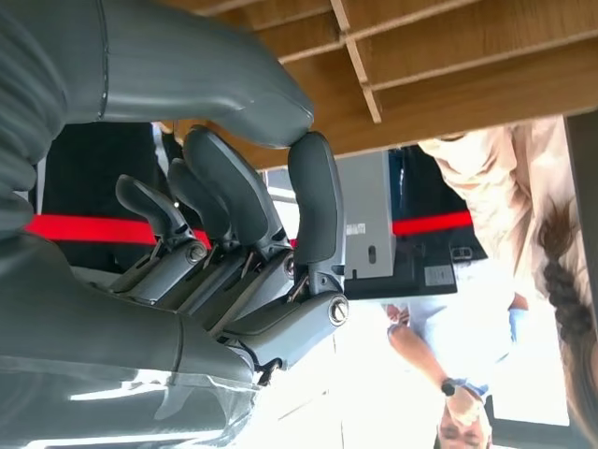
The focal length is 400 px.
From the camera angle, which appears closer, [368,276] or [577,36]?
[577,36]

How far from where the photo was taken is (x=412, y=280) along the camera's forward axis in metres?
1.04

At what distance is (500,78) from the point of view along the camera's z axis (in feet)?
0.56

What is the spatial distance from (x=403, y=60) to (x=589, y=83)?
0.07 metres

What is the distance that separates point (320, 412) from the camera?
131.63 inches

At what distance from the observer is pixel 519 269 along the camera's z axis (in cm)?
73.8

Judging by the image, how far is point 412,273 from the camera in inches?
41.53

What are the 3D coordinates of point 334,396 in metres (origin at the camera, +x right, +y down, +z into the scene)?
(0.292, 1.427, 3.319)

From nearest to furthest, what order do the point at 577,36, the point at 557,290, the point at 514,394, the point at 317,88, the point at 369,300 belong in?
the point at 577,36 < the point at 317,88 < the point at 557,290 < the point at 369,300 < the point at 514,394

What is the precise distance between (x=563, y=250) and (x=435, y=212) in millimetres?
549

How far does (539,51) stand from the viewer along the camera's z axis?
0.17 metres

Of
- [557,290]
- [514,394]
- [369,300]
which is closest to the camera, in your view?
[557,290]

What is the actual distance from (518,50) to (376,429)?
354.3 cm

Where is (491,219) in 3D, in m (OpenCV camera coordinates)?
(0.350, -0.009, 0.723)

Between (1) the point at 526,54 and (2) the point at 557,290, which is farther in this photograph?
(2) the point at 557,290

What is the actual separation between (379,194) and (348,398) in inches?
105.48

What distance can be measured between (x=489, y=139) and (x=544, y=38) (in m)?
0.55

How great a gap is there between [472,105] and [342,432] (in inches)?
141.07

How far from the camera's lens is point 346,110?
196 mm

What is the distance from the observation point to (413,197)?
4.152 ft

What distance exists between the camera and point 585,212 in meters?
0.15

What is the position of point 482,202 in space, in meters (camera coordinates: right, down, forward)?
(0.326, -0.039, 0.707)

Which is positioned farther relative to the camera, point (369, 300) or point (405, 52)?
point (369, 300)
